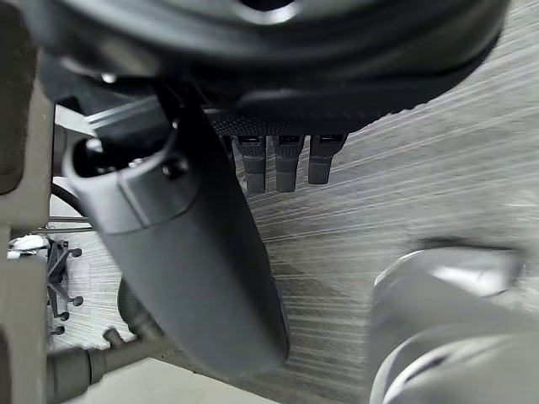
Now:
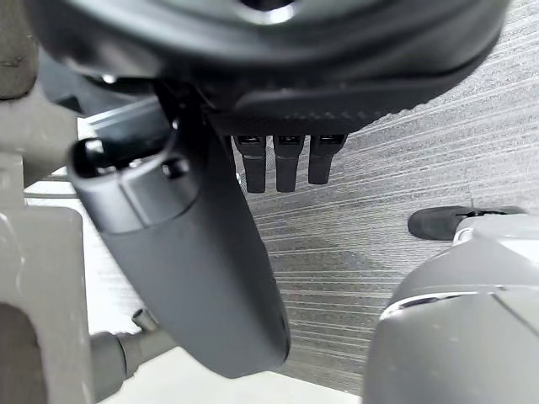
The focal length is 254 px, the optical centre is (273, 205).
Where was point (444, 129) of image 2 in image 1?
[390, 173]
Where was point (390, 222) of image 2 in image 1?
[347, 254]
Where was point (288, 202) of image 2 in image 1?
[264, 230]
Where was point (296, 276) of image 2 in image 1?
hidden
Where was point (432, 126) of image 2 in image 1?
[380, 170]
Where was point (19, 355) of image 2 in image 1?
out of view
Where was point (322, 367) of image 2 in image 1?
[290, 389]
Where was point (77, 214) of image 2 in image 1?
[43, 260]
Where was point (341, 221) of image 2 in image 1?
[307, 251]
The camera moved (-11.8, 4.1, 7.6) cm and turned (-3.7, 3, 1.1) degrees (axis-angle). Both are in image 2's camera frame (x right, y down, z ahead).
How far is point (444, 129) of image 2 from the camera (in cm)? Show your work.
Same point in image 1: (390, 173)
Lens distortion: small
Without the rotation = (390, 173) rotated by (3.7, -3, -1.1) degrees = (375, 155)
Parallax in x = 375 - 444 = -69 px
Pixels from centre = 375 - 273 = 102 px
Depth = (focal length * move right - pixels from centre * move ahead) / parallax = (254 * (-11.8) - 102 * 7.6) / (-69) = (-2997.2 - 775.2) / (-69) = -3772.4 / (-69) = 54.7 cm
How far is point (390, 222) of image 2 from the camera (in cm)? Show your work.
Same point in image 1: (347, 254)
Lens distortion: small
Without the rotation = (347, 254) rotated by (3.7, -3, -1.1) degrees = (333, 235)
Parallax in x = 333 - 390 = -57 px
Pixels from centre = 333 - 273 = 60 px
Depth = (focal length * move right - pixels from centre * move ahead) / parallax = (254 * (-11.8) - 60 * 7.6) / (-57) = (-2997.2 - 456) / (-57) = -3453.2 / (-57) = 60.6 cm
